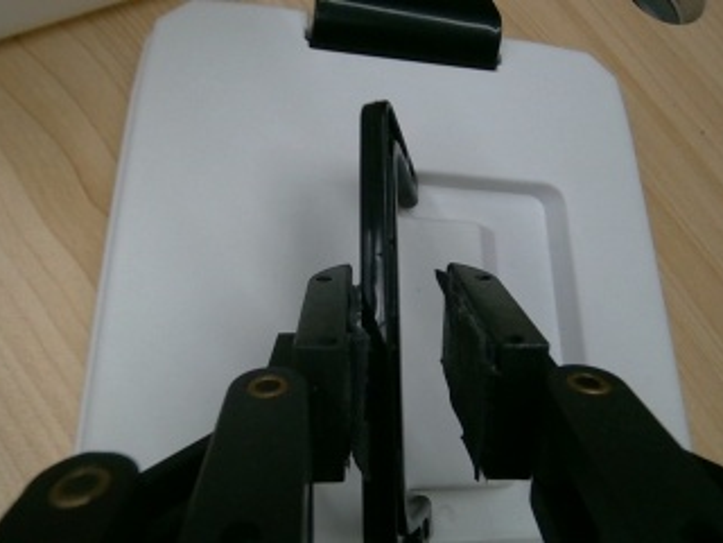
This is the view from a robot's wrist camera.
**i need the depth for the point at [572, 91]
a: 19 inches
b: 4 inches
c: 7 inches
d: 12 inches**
c

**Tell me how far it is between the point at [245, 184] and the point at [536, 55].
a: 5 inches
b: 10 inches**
a

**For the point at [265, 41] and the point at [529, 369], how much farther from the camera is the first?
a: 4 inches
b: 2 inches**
a

